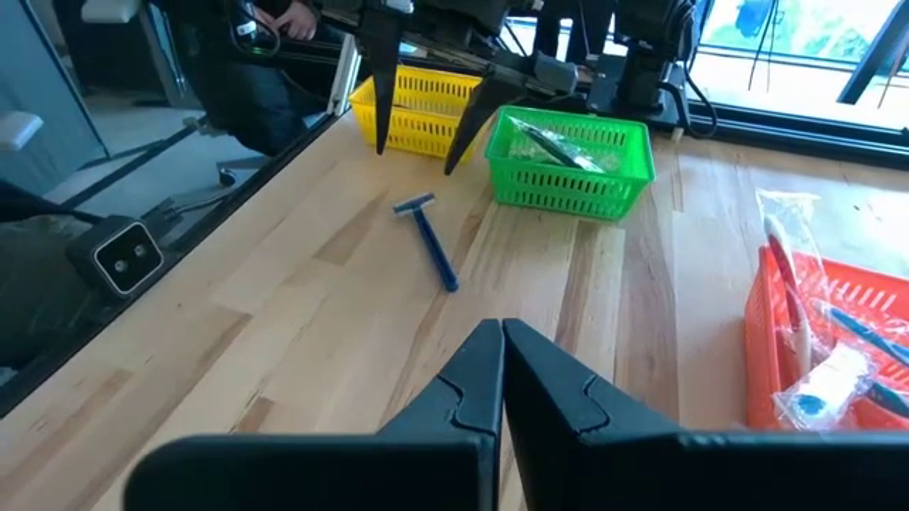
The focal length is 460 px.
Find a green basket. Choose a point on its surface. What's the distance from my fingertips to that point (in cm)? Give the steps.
Where the fingertips would meet: pixel (507, 333), depth ≈ 10.9 cm
Green basket: pixel (554, 186), depth ≈ 43.2 cm
Forward = object depth − fingertip depth = 43.2 − 10.9 = 32.3 cm
Right of the fingertips ≈ 7.6 cm
Down from the fingertips ≈ -8.3 cm
Straight-line distance = √(forward² + right² + down²) = √(32.3² + 7.6² + (-8.3)²) = 34.2 cm
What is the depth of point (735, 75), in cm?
273.5
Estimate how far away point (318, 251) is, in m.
0.403
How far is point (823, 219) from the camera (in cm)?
46.4
